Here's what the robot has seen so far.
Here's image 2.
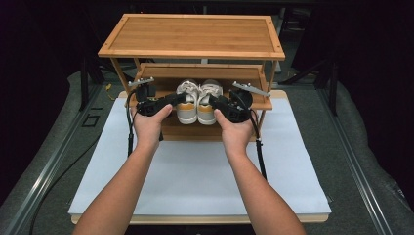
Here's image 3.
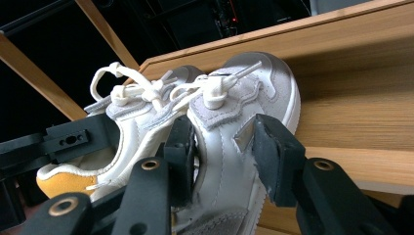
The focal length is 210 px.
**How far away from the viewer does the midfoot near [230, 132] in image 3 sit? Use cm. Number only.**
9.6

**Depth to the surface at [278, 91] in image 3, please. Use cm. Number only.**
13.3

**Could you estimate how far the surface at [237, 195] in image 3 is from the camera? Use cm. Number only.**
9.1

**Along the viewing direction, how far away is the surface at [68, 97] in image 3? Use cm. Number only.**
29.6

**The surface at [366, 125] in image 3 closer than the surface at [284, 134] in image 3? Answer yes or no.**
no

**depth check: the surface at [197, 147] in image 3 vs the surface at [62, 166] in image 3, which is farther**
surface at [62, 166] in image 3

